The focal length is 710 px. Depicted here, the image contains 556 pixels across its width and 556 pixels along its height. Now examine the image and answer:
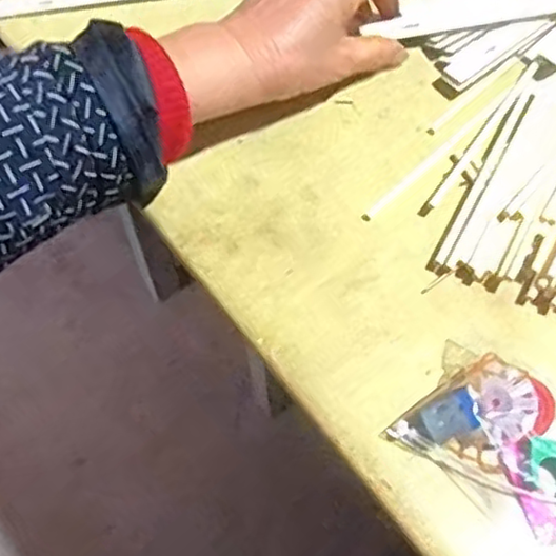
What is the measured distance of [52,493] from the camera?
1078 mm

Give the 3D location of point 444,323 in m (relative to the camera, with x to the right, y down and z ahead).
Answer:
(0.090, 0.025, 0.376)

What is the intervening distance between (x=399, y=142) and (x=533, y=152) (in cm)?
7.9

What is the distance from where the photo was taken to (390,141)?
1.440 ft

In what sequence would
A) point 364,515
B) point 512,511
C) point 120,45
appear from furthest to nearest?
point 364,515
point 120,45
point 512,511

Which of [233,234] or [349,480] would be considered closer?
[233,234]

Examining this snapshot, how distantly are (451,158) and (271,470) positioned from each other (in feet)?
2.437

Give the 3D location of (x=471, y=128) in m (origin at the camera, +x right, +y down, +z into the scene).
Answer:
(0.119, -0.091, 0.434)

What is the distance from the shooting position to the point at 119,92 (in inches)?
13.96

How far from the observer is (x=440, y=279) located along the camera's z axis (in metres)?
0.389

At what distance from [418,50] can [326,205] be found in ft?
0.442

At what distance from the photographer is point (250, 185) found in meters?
0.422

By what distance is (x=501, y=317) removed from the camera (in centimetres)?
37.9

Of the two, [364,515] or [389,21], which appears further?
[364,515]

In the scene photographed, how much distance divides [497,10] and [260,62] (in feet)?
0.615

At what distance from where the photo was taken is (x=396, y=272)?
1.284 feet

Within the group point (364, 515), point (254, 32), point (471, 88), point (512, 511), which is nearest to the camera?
point (512, 511)

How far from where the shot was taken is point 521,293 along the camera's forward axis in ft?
1.249

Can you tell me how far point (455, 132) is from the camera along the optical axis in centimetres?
43.5

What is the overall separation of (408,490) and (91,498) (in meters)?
0.853

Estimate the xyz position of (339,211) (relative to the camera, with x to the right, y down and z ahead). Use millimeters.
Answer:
(36, -39, 414)

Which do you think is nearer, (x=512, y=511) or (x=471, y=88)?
(x=512, y=511)

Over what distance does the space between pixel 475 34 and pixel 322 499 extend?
739 mm
